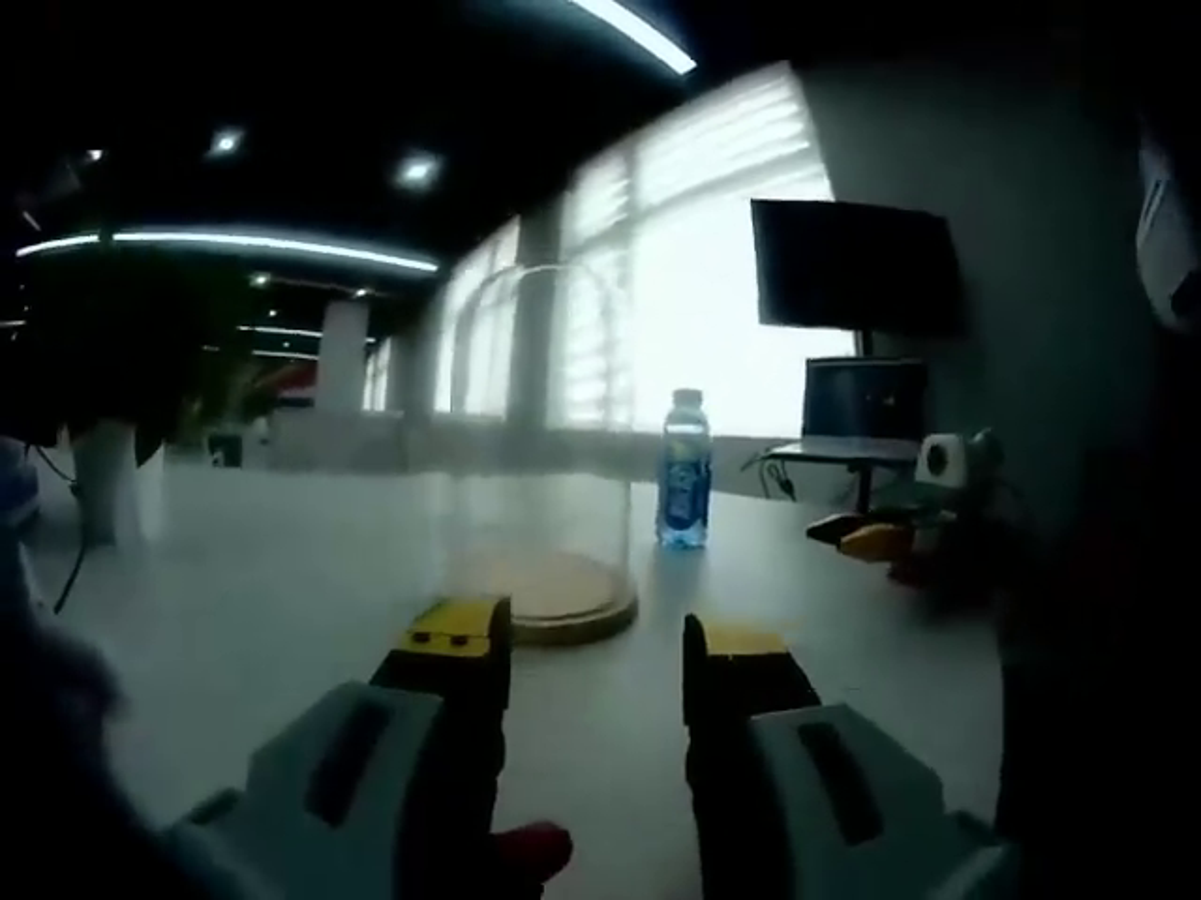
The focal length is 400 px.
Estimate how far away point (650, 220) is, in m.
1.832
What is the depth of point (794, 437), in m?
1.311
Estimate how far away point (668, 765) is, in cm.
13.4
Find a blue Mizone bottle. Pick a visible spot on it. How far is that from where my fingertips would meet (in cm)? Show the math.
Where the fingertips would meet: pixel (602, 590), depth ~ 12.4 cm
Blue Mizone bottle: pixel (682, 524), depth ~ 52.2 cm
Forward = object depth - fingertip depth = 52.2 - 12.4 = 39.8 cm
Right of the fingertips ~ 9.9 cm
Down from the fingertips ~ 6.7 cm
Distance = sqrt(forward**2 + right**2 + down**2) = sqrt(39.8**2 + 9.9**2 + 6.7**2) = 41.6 cm
